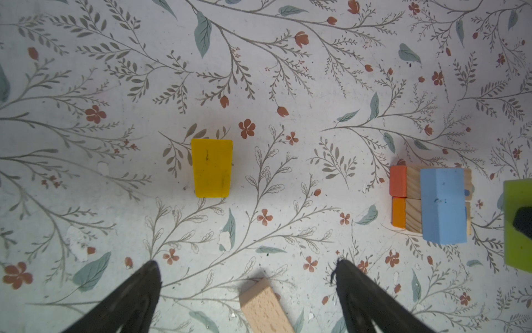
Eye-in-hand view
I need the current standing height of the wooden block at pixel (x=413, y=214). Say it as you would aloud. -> Three centimetres
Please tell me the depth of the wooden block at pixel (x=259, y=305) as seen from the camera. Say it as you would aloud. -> Sixteen centimetres
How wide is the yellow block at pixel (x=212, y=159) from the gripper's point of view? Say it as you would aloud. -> Three centimetres
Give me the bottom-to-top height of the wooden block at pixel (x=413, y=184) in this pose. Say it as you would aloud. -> Three centimetres
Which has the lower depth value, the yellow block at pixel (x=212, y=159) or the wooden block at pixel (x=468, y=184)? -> The yellow block
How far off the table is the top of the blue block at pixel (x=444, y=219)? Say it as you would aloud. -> Four centimetres
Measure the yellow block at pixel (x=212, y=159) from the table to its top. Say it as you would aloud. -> Four centimetres
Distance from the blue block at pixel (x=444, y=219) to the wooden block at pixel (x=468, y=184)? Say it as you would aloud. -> Six centimetres
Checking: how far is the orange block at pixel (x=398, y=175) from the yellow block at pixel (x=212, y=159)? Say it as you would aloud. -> Nineteen centimetres
